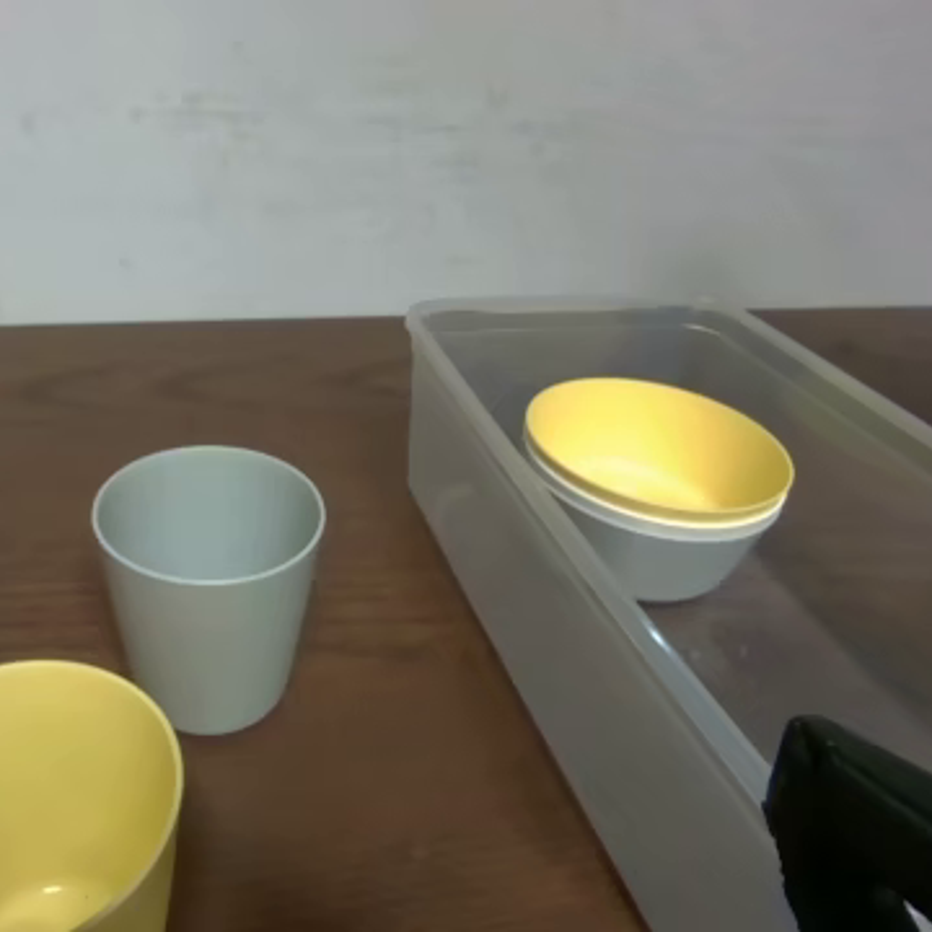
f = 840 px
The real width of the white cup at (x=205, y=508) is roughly 6.6cm.
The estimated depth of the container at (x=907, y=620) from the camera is 34.4cm.
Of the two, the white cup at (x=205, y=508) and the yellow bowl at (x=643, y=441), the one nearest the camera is the white cup.
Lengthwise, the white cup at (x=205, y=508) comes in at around 10.1cm.
